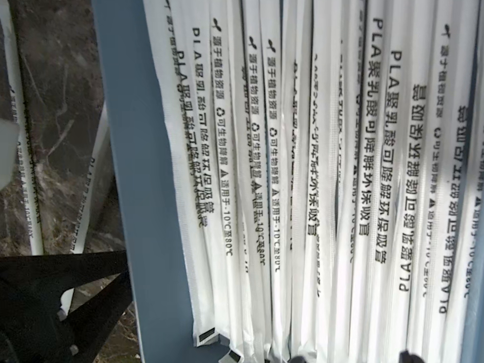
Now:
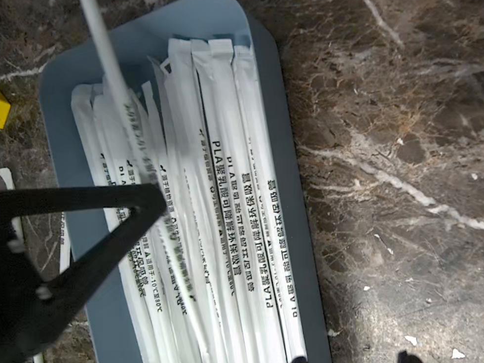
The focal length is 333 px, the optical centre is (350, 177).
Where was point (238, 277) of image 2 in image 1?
[362, 239]
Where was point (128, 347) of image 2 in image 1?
[175, 289]
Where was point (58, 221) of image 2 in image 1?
[78, 90]
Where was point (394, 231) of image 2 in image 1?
out of view
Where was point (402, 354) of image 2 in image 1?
on the gripper
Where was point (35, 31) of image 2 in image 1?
out of view
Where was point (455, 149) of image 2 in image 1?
out of view
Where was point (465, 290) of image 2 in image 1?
out of view
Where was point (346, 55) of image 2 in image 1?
out of view
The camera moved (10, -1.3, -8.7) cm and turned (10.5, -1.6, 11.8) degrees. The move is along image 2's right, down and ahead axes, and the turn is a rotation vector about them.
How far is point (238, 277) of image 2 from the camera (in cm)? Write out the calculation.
Same point in image 1: (362, 239)
Lens distortion: small, but non-square pixels can throw off triangulation
Depth: about 24.3 cm
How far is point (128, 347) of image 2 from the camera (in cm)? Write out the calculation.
Same point in image 1: (175, 289)
Lens distortion: small, but non-square pixels can throw off triangulation
Depth: about 26.7 cm
